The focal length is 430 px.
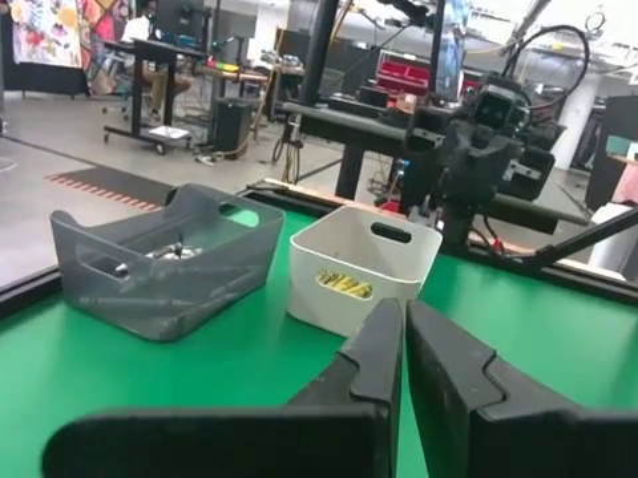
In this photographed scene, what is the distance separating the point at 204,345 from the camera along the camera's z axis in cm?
38.2

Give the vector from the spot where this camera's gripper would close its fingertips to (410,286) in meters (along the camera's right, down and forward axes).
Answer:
(0.061, 0.023, 0.279)

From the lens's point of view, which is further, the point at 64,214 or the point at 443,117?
the point at 443,117

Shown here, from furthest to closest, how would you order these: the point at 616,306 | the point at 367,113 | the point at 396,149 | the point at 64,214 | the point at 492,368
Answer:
1. the point at 367,113
2. the point at 396,149
3. the point at 616,306
4. the point at 64,214
5. the point at 492,368

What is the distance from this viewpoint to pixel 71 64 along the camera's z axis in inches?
209.63

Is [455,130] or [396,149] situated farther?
[396,149]

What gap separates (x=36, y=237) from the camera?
90.59 inches

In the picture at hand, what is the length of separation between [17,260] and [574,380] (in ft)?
7.56

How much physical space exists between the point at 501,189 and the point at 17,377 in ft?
1.71

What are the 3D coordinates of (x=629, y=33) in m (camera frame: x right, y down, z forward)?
(3.128, -2.079, 4.013)

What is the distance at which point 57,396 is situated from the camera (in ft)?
1.00

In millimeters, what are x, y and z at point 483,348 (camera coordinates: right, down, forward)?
(29, 20, 74)

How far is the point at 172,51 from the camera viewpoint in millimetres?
3889

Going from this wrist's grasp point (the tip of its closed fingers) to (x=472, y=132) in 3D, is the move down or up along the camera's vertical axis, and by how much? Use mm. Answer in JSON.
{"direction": "up", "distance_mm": 156}

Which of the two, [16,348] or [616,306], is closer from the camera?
[16,348]

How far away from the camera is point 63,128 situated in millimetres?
4293

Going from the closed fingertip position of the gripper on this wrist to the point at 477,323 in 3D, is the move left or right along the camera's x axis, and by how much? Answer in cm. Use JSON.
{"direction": "right", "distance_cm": 17.0}

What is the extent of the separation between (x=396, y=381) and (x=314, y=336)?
0.36 metres

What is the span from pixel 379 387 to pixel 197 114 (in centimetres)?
522.9

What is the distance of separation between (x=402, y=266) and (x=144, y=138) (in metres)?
4.11

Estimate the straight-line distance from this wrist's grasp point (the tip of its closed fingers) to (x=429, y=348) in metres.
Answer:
0.03

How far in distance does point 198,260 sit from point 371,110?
946 millimetres

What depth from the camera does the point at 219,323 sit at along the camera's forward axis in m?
0.42

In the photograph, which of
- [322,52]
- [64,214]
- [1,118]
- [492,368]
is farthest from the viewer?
[1,118]

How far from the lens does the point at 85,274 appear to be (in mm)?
379

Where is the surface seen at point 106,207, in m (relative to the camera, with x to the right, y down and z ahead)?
(-1.280, -0.189, 2.766)

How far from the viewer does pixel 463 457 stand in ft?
0.20
